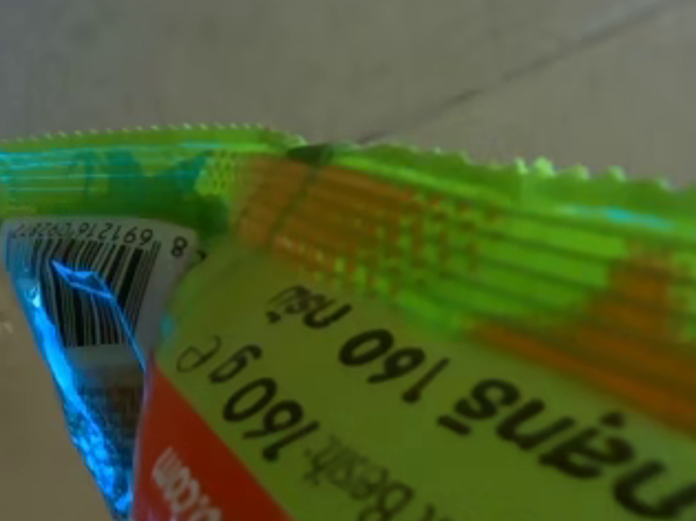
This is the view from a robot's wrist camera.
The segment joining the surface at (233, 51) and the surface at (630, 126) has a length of 0.137 metres.
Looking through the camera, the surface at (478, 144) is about 0.244 metres away.
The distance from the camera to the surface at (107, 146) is 0.107 metres.
